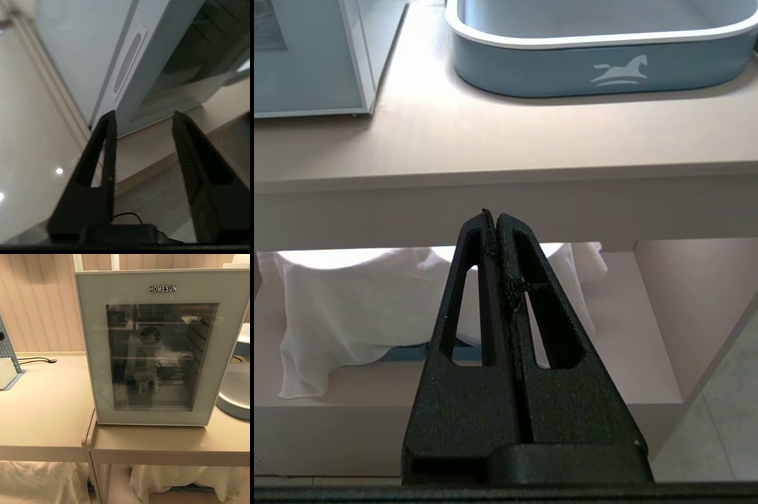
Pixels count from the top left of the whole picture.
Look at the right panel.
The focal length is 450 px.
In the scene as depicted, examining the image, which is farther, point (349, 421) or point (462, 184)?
point (349, 421)

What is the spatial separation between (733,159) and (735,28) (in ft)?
0.490

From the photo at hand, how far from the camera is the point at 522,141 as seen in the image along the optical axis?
1.434ft

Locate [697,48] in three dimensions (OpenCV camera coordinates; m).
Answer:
(0.189, -0.202, 0.471)

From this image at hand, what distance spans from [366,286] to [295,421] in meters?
0.330

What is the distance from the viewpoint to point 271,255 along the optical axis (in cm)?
72.5

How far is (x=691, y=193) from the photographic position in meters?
0.449

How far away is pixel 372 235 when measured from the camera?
0.454 m

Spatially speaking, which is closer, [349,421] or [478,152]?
[478,152]

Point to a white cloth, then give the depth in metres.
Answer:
[344,308], 0.702 metres

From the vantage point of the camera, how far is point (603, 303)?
0.929 meters

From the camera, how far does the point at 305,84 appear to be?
421 mm

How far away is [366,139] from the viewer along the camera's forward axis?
0.436 metres

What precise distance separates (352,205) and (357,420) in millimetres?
527

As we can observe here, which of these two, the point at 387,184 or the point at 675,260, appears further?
the point at 675,260

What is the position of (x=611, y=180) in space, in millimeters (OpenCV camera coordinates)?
(94, -65, 426)

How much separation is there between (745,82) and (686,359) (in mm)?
447

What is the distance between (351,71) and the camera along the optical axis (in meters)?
0.416
